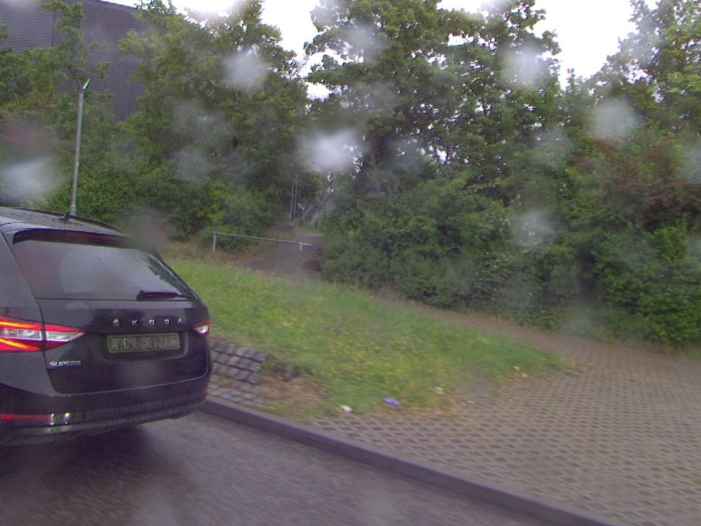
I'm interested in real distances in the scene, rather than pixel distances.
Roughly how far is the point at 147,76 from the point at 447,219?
13981mm

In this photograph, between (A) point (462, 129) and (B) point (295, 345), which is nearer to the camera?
(B) point (295, 345)

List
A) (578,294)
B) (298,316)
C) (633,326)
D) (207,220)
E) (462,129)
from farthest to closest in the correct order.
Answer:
(207,220)
(462,129)
(578,294)
(633,326)
(298,316)

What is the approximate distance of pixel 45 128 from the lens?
21.2m

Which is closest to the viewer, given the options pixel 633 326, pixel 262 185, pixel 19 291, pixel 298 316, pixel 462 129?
pixel 19 291

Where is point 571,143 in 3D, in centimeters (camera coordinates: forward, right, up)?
(1821, 624, 325)

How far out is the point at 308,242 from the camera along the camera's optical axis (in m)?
21.8

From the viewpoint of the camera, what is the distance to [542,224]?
17008mm

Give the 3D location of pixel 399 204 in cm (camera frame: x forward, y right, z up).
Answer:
(1753, 134, 152)

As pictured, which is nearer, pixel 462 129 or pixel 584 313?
pixel 584 313

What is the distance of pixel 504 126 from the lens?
18.1m

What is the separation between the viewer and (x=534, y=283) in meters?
15.6

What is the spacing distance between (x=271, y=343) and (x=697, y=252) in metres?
11.3

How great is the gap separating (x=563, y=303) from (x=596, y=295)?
1.24 m

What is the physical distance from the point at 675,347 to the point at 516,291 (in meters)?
3.61

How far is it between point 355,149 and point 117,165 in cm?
799

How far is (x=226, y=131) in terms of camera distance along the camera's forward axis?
72.3ft

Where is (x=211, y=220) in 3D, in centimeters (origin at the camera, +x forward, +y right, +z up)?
(2099, -447, 132)

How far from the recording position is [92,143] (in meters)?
22.0

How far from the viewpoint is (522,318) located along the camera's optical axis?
15400mm

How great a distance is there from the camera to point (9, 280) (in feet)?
10.9

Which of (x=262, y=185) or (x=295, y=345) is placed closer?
(x=295, y=345)

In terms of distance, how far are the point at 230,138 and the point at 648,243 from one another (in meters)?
13.7
